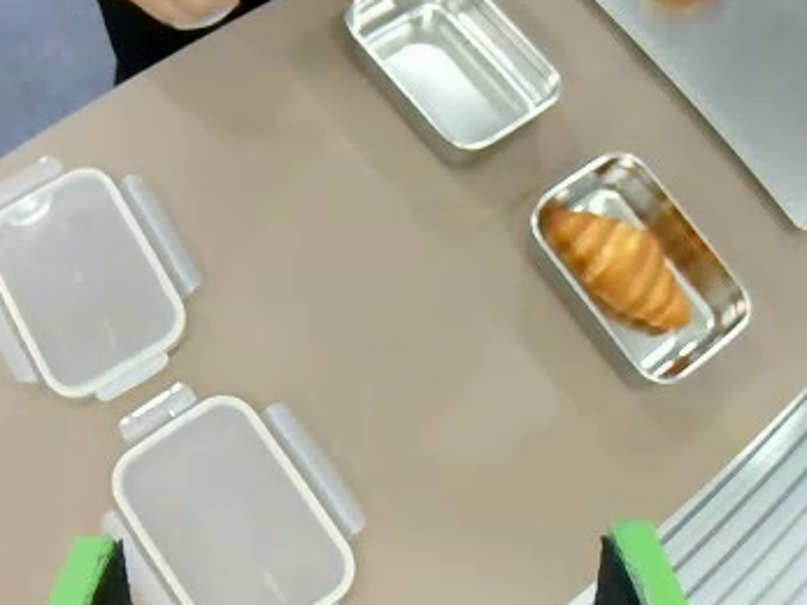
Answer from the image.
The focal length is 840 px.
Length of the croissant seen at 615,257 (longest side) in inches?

5.3 in

